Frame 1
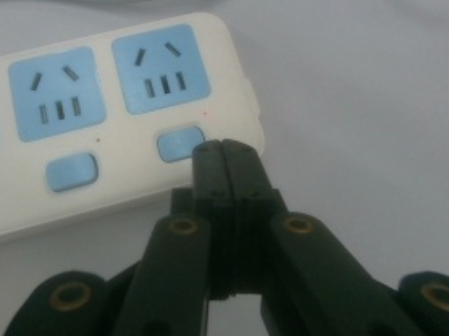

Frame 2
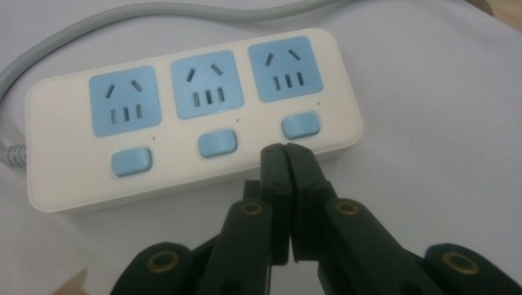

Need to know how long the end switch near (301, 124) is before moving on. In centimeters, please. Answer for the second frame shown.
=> Around 1.9 centimeters
